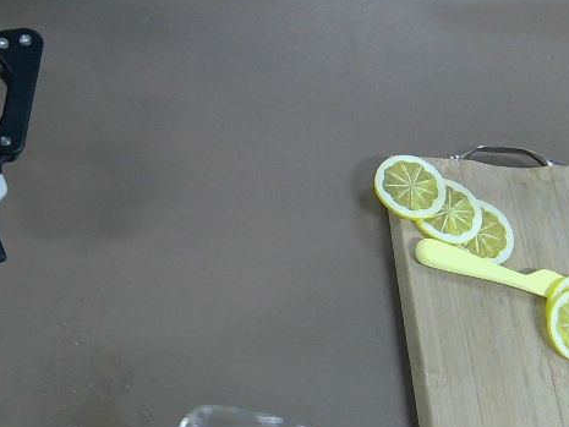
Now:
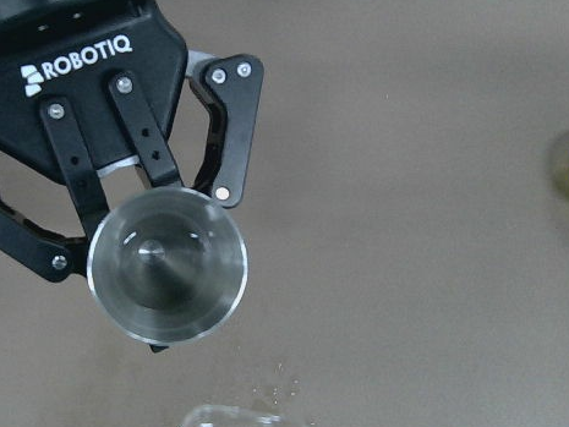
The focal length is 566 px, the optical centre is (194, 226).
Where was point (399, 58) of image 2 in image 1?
[228, 95]
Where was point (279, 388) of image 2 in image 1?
[115, 381]
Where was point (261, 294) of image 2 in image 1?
[100, 294]
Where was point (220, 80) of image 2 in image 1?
[4, 46]
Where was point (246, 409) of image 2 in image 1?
[81, 402]
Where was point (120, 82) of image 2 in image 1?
out of view
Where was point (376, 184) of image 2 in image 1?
[207, 198]
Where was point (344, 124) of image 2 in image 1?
[179, 147]
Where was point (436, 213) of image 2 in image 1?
[260, 223]
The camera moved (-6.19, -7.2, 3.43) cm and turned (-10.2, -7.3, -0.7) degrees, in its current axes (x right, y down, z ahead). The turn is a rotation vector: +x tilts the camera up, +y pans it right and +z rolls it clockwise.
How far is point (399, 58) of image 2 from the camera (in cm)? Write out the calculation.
In image 1: (228, 95)
Lens distortion: small
Without the rotation = (228, 95) rotated by (10.2, 7.3, 0.7) degrees = (308, -19)
Shift in x = 308 - 399 = -91 px
Pixels from centre = 308 - 194 = 114 px
Depth = (focal length * move right - pixels from centre * move ahead) / shift = (566 * (-6.19) - 114 * 3.43) / (-91) = (-3503.54 - 391.02) / (-91) = -3894.56 / (-91) = 42.8 cm
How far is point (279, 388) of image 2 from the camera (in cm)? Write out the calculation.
In image 1: (115, 381)
Lens distortion: small
Without the rotation = (115, 381) rotated by (10.2, 7.3, 0.7) degrees = (188, 275)
Shift in y = 275 - 388 = -113 px
Pixels from centre = 275 - 226 = 49 px
Depth = (focal length * move down - pixels from centre * move ahead) / shift = (566 * (-7.2) - 49 * 3.43) / (-113) = (-4075.2 - 168.07) / (-113) = -4243.27 / (-113) = 37.6 cm
